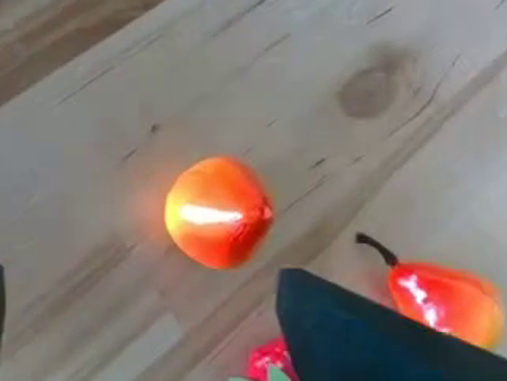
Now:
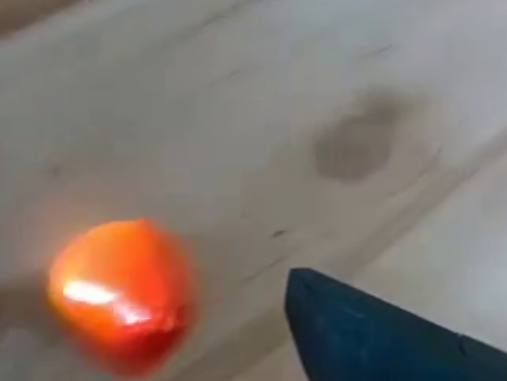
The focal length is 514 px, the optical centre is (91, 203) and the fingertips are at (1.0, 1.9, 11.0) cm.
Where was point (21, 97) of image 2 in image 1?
[123, 79]
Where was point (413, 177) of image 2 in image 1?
[417, 111]
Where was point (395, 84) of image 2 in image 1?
[394, 40]
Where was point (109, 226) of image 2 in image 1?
[202, 164]
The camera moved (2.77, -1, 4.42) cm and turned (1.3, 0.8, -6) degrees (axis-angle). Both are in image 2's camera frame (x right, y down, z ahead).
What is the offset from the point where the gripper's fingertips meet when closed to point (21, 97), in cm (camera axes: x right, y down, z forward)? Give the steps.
In image 1: (123, 79)
Lens distortion: small
Corrected for the turn = (123, 79) rotated by (-1.3, -0.8, 6) degrees = (128, 95)
Disparity in x = 128 − 21 = 107 px
Pixels from centre = 128 − 91 = 37 px
Depth = (focal length × move right − pixels from centre × move ahead) ÷ disparity = (514 × 2.77 − 37 × 4.42) ÷ 107 = (1423.78 − 163.54) ÷ 107 = 1260.24 ÷ 107 = 11.8 cm
Right of the camera = (x − centre x) × depth ÷ focal length = (21 − 91) × 11.8 ÷ 514 = -1.6 cm
Down from the camera = (y − centre y) × depth ÷ focal length = (97 − 203) × 11.8 ÷ 514 = -2.4 cm
From the fingertips = (right, down, depth) − fingertips = (-1.6, -2.4, 11.8) − (1.0, 1.9, 11.0) = (-2.6, -4.3, 0.8) cm
Would closing now pinch that exact spot? no
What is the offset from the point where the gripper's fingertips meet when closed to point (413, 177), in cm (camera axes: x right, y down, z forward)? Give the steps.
In image 1: (417, 111)
Lens distortion: small
Corrected for the turn = (417, 111) rotated by (-1.3, -0.8, 6) degrees = (413, 157)
Disparity in y = 157 − 177 = -20 px
Pixels from centre = 157 − 203 = -46 px
Depth = (focal length × move down − pixels from centre × move ahead) ÷ disparity = (514 × (-1) − (-46) × 4.42) ÷ (-20) = (-514 − (-203.32)) ÷ (-20) = -310.68 ÷ (-20) = 15.5 cm
Right of the camera = (x − centre x) × depth ÷ focal length = (413 − 91) × 15.5 ÷ 514 = 9.7 cm
Down from the camera = (y − centre y) × depth ÷ focal length = (177 − 203) × 15.5 ÷ 514 = -0.8 cm
From the fingertips = (right, down, depth) − fingertips = (9.7, -0.8, 15.5) − (1.0, 1.9, 11.0) = (8.7, -2.7, 4.5) cm
Would closing now pinch that exact spot? no
